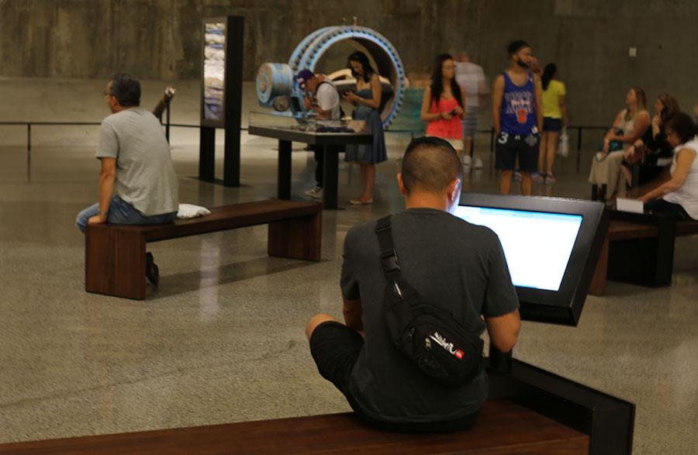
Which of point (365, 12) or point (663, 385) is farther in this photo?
point (365, 12)

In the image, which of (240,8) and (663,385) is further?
(240,8)

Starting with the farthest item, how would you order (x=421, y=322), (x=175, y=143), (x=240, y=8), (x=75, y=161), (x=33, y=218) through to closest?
1. (x=240, y=8)
2. (x=175, y=143)
3. (x=75, y=161)
4. (x=33, y=218)
5. (x=421, y=322)

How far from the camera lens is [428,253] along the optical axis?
9.91ft

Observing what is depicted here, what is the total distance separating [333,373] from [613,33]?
18.7 metres

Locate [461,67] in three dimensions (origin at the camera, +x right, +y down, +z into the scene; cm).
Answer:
(165, -235, 1609)

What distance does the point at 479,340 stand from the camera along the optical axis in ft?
9.86

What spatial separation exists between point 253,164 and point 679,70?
840cm

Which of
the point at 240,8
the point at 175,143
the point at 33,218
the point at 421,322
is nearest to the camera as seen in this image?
the point at 421,322

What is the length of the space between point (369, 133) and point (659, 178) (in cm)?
278

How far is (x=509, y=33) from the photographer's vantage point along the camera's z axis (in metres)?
23.0

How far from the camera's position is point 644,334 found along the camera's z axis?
6133mm

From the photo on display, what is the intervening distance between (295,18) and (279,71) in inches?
306

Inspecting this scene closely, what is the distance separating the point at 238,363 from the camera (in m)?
5.30

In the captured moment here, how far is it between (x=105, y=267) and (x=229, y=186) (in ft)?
19.3

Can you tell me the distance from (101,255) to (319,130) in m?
4.37

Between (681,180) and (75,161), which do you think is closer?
(681,180)

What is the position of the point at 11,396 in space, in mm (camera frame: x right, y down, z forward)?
(-1440, 721, 4691)

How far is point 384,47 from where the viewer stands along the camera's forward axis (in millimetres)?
17594

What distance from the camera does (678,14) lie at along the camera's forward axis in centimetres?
1961

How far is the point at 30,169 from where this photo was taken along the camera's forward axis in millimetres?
14023

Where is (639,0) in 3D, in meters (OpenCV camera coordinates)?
(5.37, -4.20, 20.36)

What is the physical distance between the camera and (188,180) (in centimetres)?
1304
